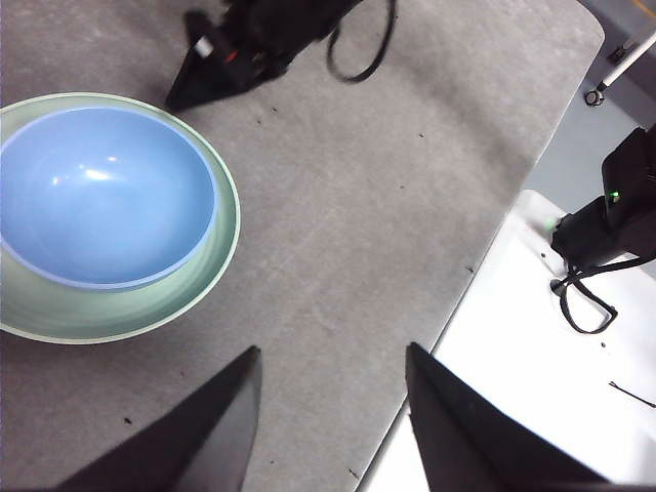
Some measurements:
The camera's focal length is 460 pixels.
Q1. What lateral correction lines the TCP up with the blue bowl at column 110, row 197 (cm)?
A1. 16.3 cm left, roughly.

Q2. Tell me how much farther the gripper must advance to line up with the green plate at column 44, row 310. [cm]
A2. 14.0 cm in the pointing direction.

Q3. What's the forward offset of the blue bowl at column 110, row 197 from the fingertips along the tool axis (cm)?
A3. Around 22.1 cm to go.

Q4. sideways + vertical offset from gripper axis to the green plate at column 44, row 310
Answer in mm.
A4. It's 173 mm left and 61 mm down.

